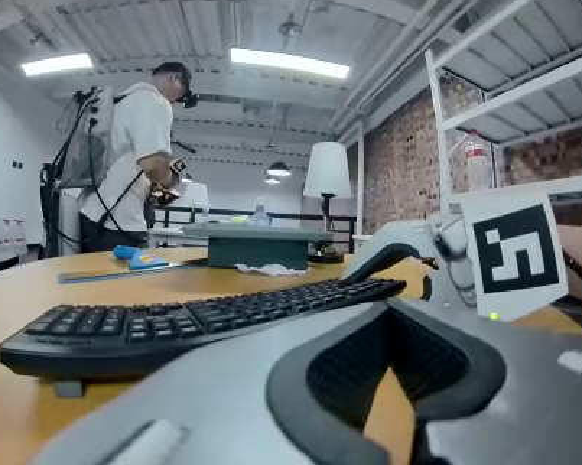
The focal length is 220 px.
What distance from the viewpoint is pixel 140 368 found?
10.7 centimetres

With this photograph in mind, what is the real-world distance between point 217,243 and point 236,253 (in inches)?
1.97

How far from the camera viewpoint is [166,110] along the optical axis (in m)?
0.744

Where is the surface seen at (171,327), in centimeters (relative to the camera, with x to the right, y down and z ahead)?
(-8.3, 6.8, 14.1)

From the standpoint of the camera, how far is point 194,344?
129 millimetres

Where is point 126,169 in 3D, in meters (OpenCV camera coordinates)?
(-0.711, -0.245, 0.793)

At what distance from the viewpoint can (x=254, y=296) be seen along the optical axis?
0.227m

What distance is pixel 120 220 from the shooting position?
2.698 feet

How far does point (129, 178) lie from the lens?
2.649 ft

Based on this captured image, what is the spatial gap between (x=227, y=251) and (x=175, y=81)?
964 mm

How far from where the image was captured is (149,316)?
150 millimetres

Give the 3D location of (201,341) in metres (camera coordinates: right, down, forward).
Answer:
(-0.057, 0.071, 0.133)

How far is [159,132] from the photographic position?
0.716 m

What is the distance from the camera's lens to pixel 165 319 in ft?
0.493
